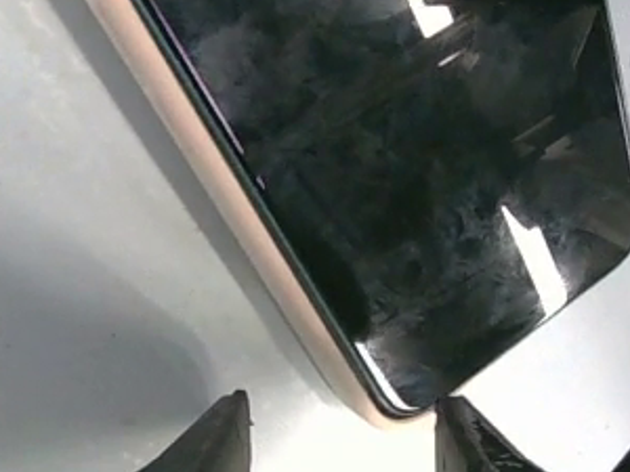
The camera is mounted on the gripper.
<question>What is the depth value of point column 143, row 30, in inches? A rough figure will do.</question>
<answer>4 in</answer>
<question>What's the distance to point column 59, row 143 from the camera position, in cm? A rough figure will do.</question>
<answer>12 cm</answer>
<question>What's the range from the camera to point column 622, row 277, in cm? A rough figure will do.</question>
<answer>22 cm</answer>
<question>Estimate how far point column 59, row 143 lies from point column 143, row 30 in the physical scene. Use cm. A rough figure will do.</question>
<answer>2 cm</answer>
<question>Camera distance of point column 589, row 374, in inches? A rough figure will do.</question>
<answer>9 in</answer>
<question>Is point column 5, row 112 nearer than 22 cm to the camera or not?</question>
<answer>yes</answer>
